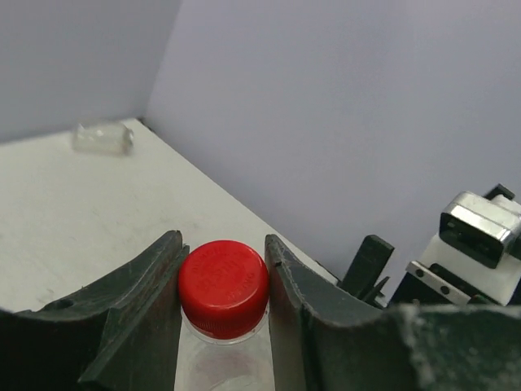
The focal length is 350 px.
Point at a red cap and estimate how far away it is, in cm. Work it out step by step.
Location: (224, 274)
Opposite edges: (223, 240), (223, 339)
Apparent span = 339 - 240 = 99 px
Real span ≈ 3.2 cm
Distance from the camera = focal length × real span / apparent span = 350 × 3.2 / 99 = 11.3 cm
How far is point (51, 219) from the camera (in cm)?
62.5
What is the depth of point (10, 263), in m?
0.531
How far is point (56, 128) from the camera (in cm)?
81.2
